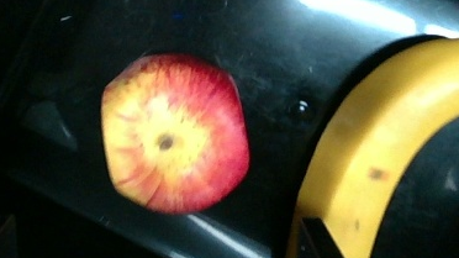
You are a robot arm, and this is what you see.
**Question:** Suppose the frame gets spun around a half turn. Would the apple at (174, 148) then be to the left or right of the banana at (392, 132)?
**Answer:** right

**Question:** Would pushing the apple at (174, 148) to the right, as seen from the camera, move it toward the banana at (392, 132)?
**Answer:** yes

